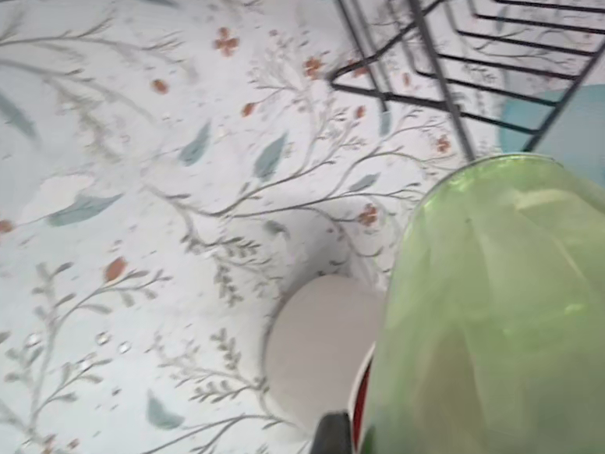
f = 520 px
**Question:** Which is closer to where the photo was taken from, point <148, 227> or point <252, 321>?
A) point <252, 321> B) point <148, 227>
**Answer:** B) point <148, 227>

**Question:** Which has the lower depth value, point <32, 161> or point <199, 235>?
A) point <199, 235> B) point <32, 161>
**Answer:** B) point <32, 161>

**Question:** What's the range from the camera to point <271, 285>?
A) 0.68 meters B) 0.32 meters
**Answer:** B) 0.32 meters

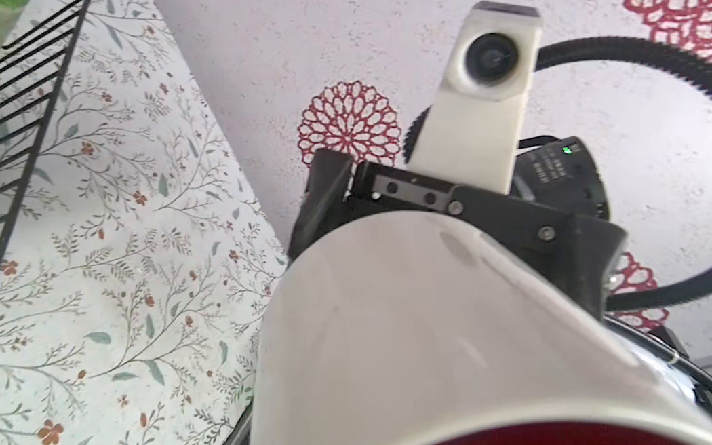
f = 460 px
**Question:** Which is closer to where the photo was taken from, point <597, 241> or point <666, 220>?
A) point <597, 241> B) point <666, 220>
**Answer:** A) point <597, 241>

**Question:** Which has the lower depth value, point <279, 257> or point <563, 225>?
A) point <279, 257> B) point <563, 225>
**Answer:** B) point <563, 225>

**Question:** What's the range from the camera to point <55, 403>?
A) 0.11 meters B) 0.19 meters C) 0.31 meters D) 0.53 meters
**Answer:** C) 0.31 meters

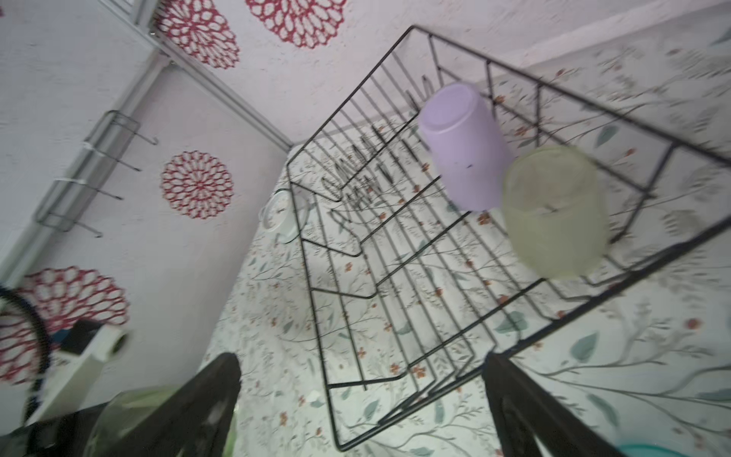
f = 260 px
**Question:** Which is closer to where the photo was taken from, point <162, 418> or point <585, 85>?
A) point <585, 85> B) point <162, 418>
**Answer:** B) point <162, 418>

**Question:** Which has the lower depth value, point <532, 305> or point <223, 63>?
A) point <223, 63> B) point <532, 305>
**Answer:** B) point <532, 305>

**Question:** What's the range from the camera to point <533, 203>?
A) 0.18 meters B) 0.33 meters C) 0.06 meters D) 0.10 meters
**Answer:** A) 0.18 meters

